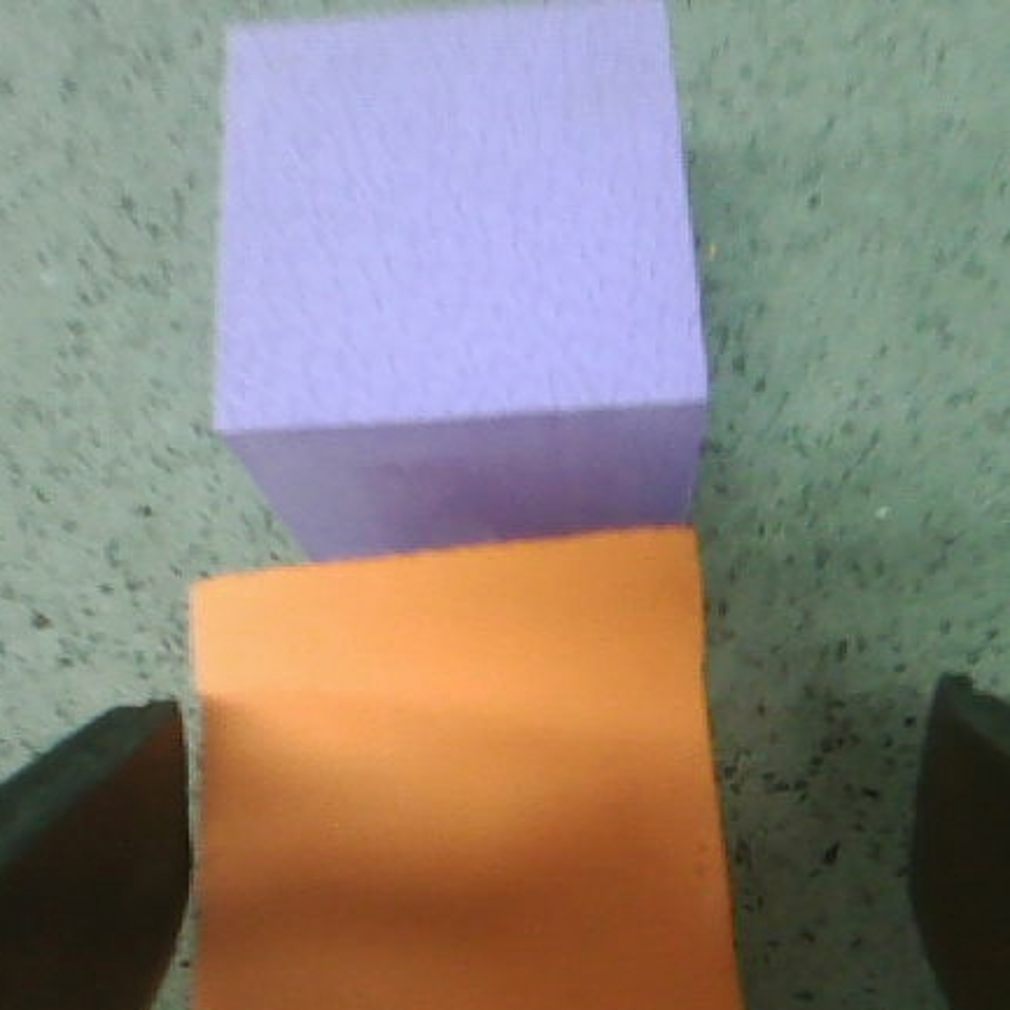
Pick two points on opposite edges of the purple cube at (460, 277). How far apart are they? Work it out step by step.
Actual size ≈ 6.0 cm
Endpoints: (220, 296), (694, 260)
Size in the image = √((694 - 220)² + (296 - 260)²) = 475 px
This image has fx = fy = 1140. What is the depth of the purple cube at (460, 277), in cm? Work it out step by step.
Depth = focal length · actual size / size in the image = 1140 · 6.0 / 475 = 14.4 cm
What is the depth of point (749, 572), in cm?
19.0
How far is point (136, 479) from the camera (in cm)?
20.3
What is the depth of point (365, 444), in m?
0.14
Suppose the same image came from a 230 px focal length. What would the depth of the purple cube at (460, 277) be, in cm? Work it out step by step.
Depth = focal length · actual size / size in the image = 230 · 6.0 / 475 = 2.9 cm
